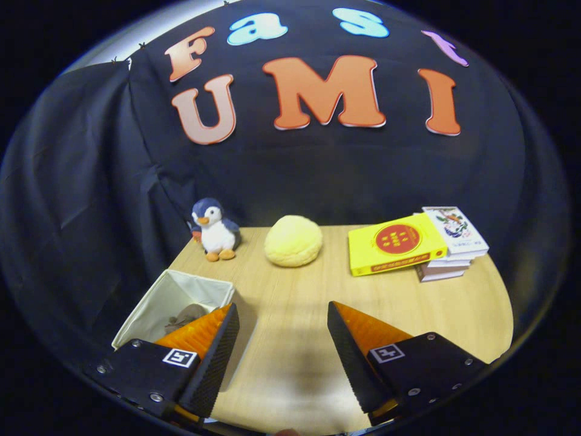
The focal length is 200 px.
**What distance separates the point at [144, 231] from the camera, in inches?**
The point at [144, 231] sits about 31.9 in away.

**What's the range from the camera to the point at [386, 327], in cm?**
9.3 cm, roughly.

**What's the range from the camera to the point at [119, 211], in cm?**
Roughly 69.4 cm from the viewpoint.

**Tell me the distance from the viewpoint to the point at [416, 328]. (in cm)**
31.1 cm or so.

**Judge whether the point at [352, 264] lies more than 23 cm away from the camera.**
yes

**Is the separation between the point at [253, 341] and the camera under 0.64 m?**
yes

